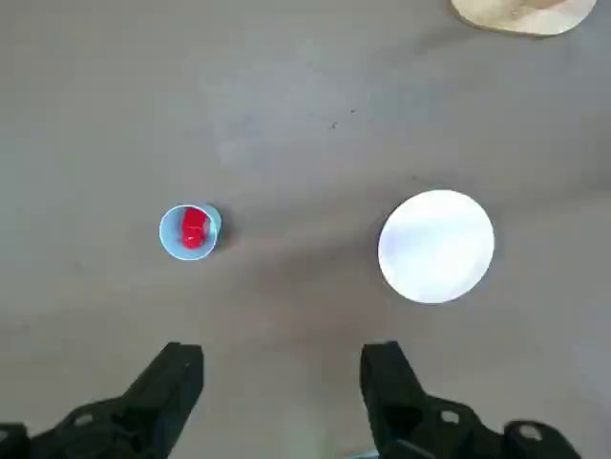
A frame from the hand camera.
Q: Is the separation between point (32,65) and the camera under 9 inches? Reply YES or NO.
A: NO
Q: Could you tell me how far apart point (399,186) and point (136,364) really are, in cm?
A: Around 53.0 centimeters
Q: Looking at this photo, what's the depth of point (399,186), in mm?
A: Around 573 millimeters
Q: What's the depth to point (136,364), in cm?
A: Around 62.9 centimeters
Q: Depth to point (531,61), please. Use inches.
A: Around 21.2 inches
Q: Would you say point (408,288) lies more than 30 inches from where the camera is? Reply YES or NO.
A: NO
